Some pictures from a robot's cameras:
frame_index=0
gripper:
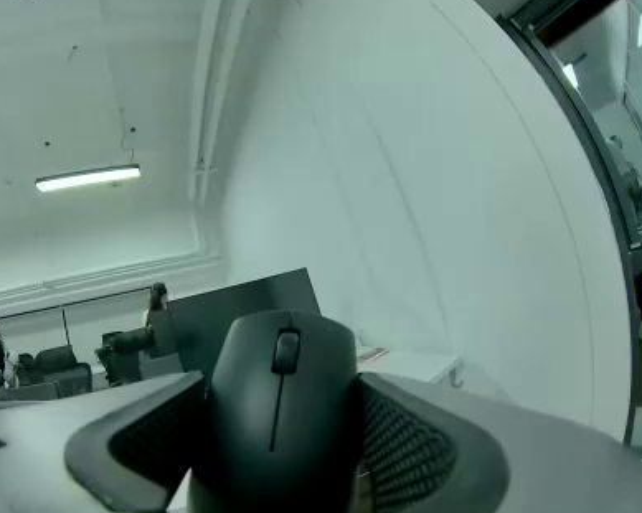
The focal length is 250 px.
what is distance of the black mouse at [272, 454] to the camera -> 0.08 m
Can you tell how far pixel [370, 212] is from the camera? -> 1.07 m
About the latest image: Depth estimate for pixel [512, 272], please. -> 0.63 m
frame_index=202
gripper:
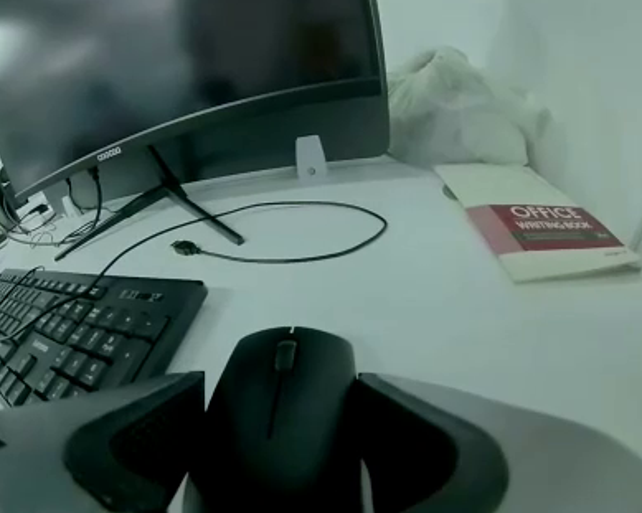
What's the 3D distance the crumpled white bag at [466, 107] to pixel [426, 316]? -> 0.29 m
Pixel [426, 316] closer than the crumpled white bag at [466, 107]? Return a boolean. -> true
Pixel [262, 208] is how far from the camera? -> 0.28 m
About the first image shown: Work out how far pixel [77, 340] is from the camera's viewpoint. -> 2.56 m
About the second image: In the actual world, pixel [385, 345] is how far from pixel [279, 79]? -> 0.22 m
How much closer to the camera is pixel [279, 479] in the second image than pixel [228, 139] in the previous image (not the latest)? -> 2.59 m
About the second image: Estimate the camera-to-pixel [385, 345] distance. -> 0.13 m
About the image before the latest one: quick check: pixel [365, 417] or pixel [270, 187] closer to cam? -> pixel [365, 417]
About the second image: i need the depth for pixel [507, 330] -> 0.13 m
